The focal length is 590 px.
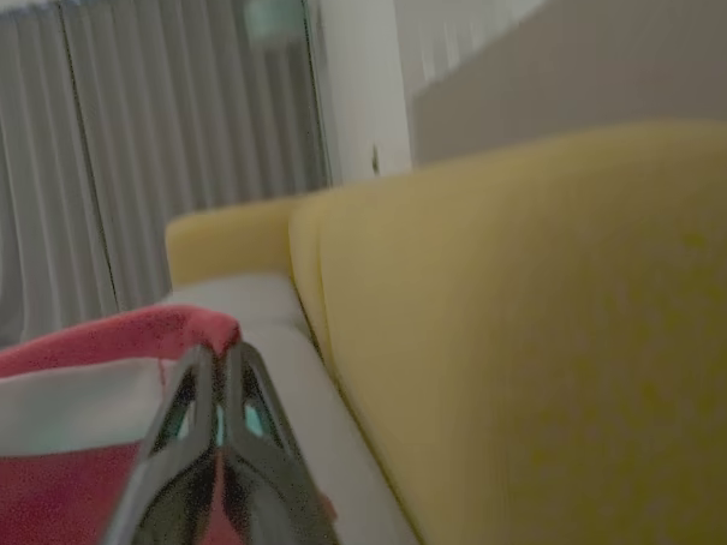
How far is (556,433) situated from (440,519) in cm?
16.7

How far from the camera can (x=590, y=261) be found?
1.464ft

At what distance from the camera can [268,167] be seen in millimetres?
3748

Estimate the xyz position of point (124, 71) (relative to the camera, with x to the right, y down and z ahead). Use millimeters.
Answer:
(-1467, -1267, 3539)

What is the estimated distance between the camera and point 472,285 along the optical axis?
0.484 metres

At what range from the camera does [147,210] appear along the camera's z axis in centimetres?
363.3

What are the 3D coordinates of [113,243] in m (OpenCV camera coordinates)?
(-1.592, -0.202, 3.611)

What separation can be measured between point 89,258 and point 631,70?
3450 millimetres

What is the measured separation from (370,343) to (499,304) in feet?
1.426

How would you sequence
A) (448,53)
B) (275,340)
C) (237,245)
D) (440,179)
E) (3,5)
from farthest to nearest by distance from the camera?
(3,5)
(237,245)
(448,53)
(275,340)
(440,179)

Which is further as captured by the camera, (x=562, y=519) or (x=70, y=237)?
(x=70, y=237)

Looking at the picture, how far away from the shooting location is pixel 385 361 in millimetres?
779

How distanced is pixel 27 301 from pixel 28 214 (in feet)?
1.910

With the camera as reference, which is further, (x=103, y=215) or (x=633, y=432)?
(x=103, y=215)

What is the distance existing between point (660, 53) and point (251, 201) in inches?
124.14

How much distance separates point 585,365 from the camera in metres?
0.449

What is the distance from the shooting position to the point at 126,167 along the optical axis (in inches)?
141.19

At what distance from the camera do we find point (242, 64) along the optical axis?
12.043ft

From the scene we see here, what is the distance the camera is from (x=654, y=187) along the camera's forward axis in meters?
0.454

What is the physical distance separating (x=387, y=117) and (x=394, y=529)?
165.4cm

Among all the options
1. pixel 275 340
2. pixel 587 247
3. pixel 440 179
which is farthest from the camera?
pixel 275 340

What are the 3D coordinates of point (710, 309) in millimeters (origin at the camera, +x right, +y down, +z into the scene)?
(223, 26, 452)
